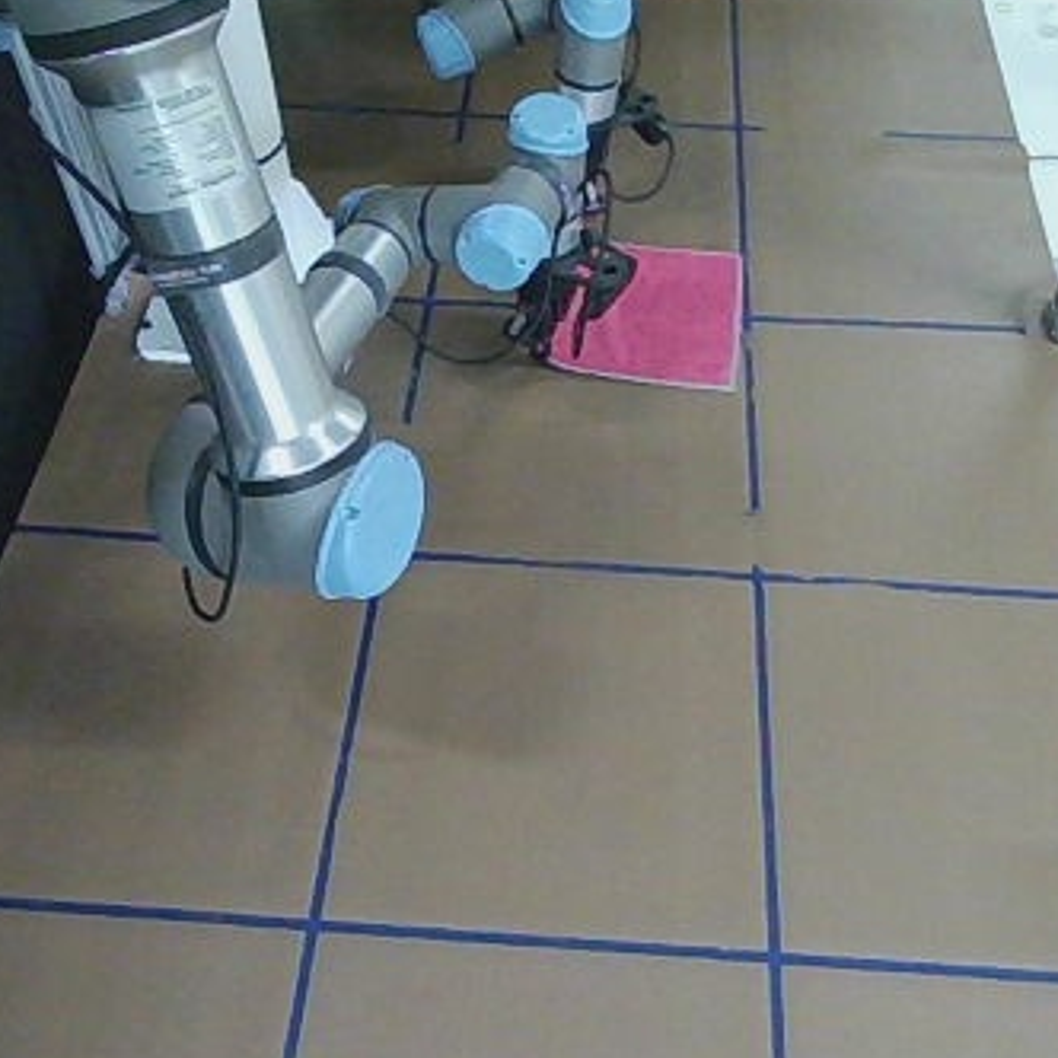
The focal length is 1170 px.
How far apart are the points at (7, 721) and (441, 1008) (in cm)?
50.9
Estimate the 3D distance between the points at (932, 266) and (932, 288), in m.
0.041
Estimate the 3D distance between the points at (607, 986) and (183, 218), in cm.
68.4
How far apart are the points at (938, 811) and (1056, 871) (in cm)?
11.1
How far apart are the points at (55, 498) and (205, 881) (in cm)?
49.6
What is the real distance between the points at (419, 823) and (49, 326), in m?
0.900
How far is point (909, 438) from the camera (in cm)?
134.9
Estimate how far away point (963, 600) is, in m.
1.218
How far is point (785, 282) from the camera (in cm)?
150.0
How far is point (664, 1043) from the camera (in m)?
0.965
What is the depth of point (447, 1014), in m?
0.977
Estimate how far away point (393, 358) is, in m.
1.414
